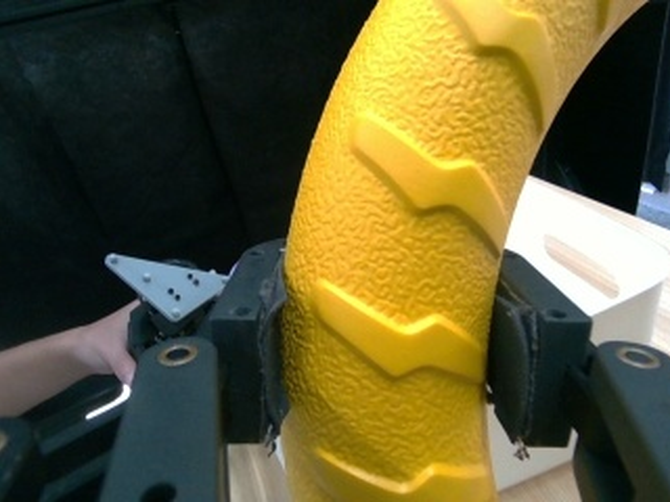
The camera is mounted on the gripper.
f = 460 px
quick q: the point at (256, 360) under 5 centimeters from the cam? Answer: no
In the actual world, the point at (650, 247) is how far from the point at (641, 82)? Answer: about 1199 millimeters
